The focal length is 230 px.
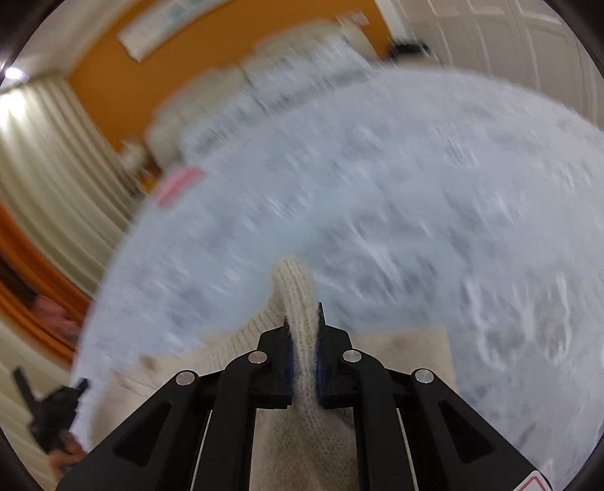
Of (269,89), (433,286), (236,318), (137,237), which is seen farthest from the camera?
(269,89)

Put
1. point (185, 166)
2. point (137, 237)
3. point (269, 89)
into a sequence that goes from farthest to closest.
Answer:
point (185, 166), point (269, 89), point (137, 237)

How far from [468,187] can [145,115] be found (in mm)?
2280

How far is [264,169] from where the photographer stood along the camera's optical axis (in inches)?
21.08

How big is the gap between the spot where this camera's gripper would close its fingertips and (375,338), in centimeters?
7.7

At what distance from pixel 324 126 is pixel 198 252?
0.451 metres

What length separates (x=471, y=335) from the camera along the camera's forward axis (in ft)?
0.452

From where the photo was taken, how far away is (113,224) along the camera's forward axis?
4.647 ft

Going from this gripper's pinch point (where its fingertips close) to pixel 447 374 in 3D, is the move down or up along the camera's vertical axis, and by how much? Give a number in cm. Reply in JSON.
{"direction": "down", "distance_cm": 4.6}

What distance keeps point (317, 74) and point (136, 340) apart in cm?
137.0

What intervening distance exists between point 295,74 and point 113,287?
133.7cm

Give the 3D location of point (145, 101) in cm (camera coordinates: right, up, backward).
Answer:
(-134.3, 131.3, -133.9)

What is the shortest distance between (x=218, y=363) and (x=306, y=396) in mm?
160

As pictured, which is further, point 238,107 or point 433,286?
point 238,107

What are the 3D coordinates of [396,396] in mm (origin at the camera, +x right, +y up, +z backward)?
(32, -48, -65)

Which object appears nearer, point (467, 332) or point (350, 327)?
point (467, 332)

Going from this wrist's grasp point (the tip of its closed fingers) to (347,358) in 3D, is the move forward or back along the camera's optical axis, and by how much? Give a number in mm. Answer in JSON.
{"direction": "back", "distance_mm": 50}

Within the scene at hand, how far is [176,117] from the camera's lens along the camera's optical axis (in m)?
1.330

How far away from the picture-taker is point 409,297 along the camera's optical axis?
0.186 metres

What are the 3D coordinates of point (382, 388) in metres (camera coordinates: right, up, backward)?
(0.025, -0.042, -0.062)

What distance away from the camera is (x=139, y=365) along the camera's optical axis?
0.900 feet

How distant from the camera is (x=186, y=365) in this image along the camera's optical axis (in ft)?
0.762

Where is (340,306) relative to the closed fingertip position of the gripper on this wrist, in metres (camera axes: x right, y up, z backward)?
(0.033, -0.011, -0.083)

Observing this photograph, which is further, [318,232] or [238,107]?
[238,107]

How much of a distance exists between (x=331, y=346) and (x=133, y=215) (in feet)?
7.347

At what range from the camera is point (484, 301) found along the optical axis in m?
0.147

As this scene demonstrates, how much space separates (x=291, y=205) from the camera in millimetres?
367
